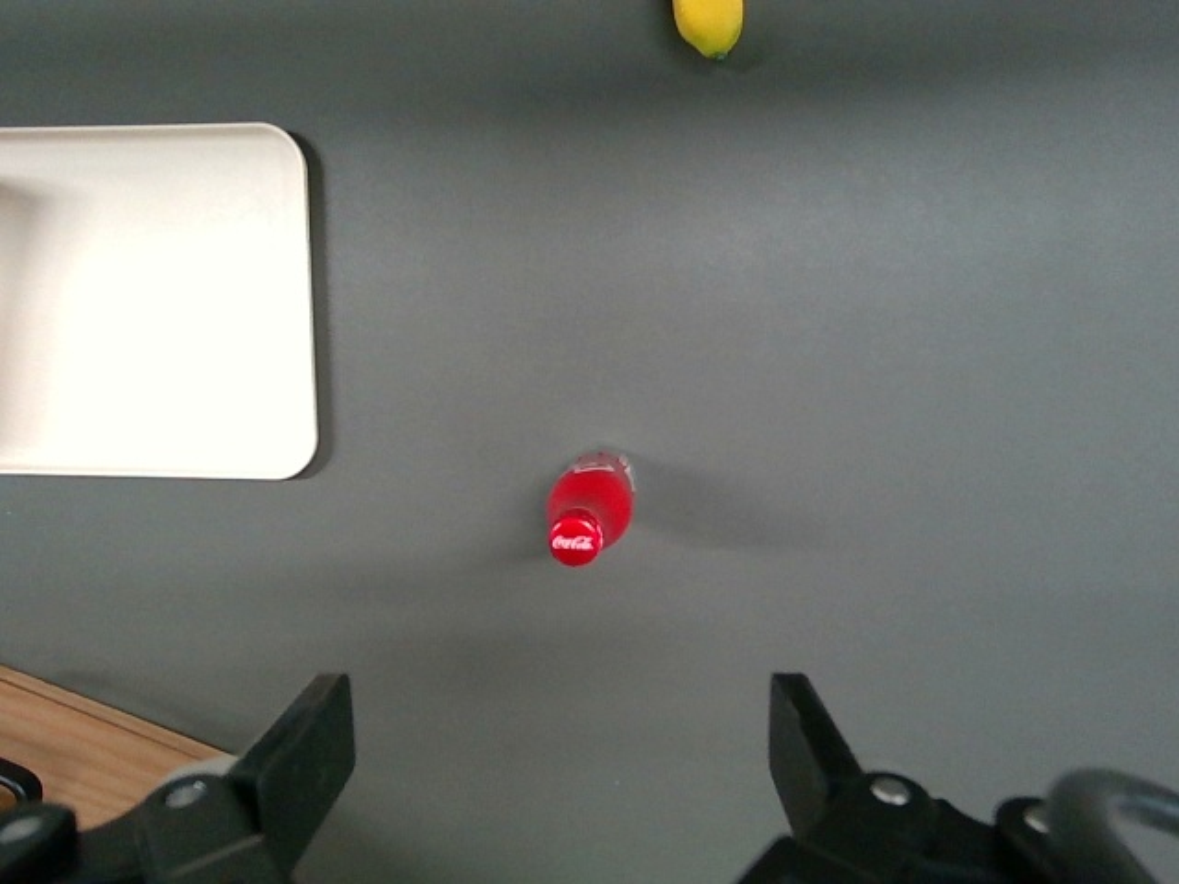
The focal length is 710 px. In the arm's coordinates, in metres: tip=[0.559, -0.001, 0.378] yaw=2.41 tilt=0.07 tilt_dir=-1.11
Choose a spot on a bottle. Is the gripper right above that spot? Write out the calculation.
Bottle: pixel (592, 498)
Where the gripper would land: (620, 472)
Error right in the picture ≈ -0.013 m
Error up in the picture ≈ -0.005 m
Picture right, in the arm's axes = (cos(yaw), sin(yaw)) = (cos(2.41), sin(2.41)) = (-0.744, 0.668)
Picture up, in the arm's axes = (-sin(yaw), cos(yaw)) = (-0.668, -0.744)
Move = error right × picture right + error up × picture up = -0.013 × (-0.744, 0.668) + (-0.005) × (-0.668, -0.744) = (0.013, -0.005) m
New position = tip + move = (0.559, -0.001) + (0.013, -0.005) = (0.572, -0.006) m
Distance to move = √(0.013² + (-0.005)²) = 0.014 m
Lined up (within 0.02 m)? 0.014 < 0.02, so yes
